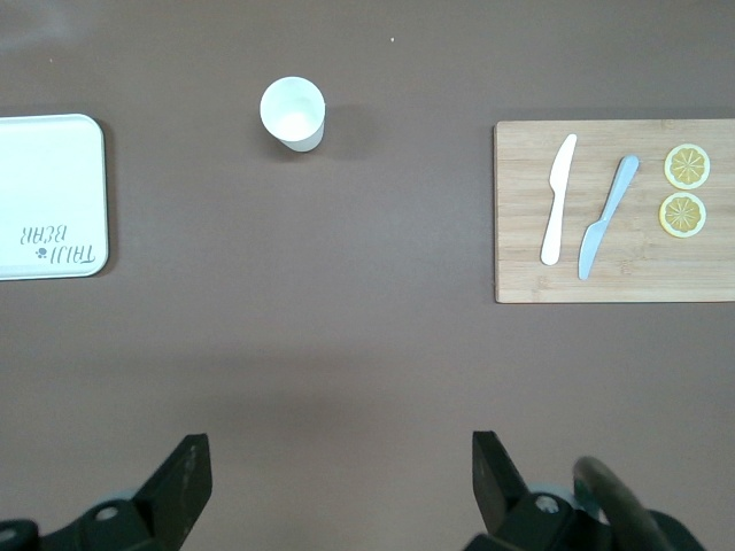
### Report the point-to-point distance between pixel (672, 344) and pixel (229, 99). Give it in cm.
Around 68.1 cm.

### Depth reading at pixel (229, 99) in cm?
Around 60.3 cm.

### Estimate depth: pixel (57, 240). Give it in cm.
Around 60.3 cm.

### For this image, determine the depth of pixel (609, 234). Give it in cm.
Around 57.8 cm.

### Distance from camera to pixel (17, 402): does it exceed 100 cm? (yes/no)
No.

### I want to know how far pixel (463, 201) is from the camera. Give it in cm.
Around 59.3 cm.

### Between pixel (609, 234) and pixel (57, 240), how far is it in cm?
Around 74.1 cm.

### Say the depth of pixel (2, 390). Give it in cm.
Around 60.5 cm.

